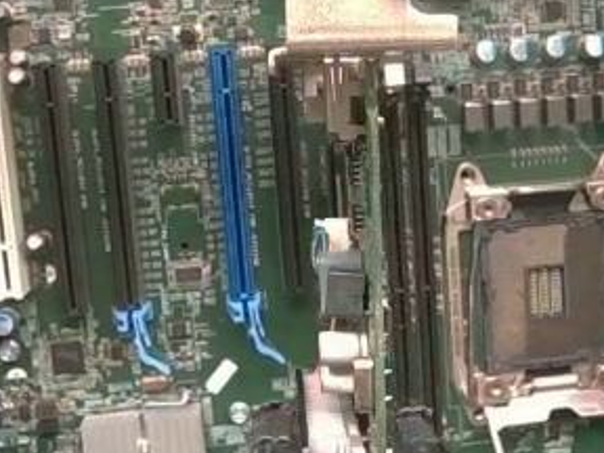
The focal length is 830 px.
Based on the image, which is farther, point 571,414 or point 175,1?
point 571,414

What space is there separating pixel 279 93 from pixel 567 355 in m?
0.150

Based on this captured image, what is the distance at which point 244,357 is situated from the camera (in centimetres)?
31.3

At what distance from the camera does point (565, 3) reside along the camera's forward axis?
11.99 inches

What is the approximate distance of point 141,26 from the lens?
0.955ft

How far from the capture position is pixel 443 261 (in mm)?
313

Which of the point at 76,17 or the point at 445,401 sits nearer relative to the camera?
the point at 76,17

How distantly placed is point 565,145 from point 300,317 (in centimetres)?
11.9

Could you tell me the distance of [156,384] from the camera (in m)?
0.309

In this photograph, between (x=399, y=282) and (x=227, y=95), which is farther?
(x=399, y=282)

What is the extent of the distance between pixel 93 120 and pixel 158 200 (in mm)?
37

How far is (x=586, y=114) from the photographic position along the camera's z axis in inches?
11.98

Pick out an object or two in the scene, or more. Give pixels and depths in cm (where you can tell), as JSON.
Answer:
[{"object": "bare processor socket", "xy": [550, 288], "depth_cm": 31.9}, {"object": "gpu", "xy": [338, 311]}]

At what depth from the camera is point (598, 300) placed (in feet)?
1.055

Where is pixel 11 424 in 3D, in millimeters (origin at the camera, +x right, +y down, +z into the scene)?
(-108, 74, 308)

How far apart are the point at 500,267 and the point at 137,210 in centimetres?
13.7

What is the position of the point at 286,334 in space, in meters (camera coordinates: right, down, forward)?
(-0.006, 0.040, 0.313)

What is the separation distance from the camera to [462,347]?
31.9cm
